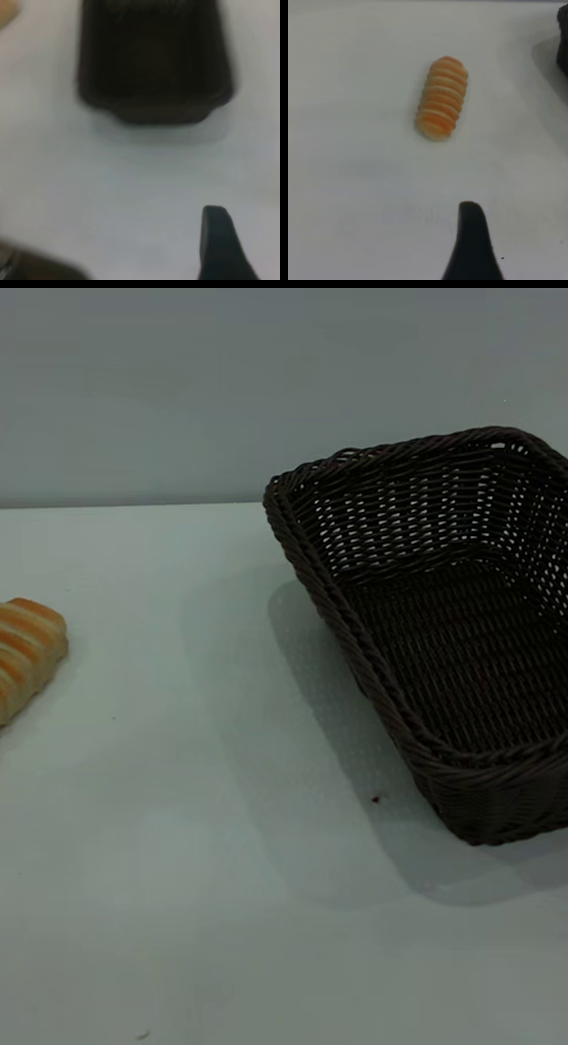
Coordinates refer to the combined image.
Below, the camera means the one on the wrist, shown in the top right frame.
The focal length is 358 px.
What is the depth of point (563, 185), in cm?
52.4
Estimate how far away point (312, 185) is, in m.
0.479
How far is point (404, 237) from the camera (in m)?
0.460
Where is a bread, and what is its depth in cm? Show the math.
Position in the image: (442, 97)
Edges: (421, 92), (462, 104)
Apparent size = sqrt((462 - 421)^2 + (104 - 92)^2) = 43 px
True size ≈ 6.4 cm
Depth = focal length * true size / apparent size = 358 * 6.4 / 43 = 53.3 cm
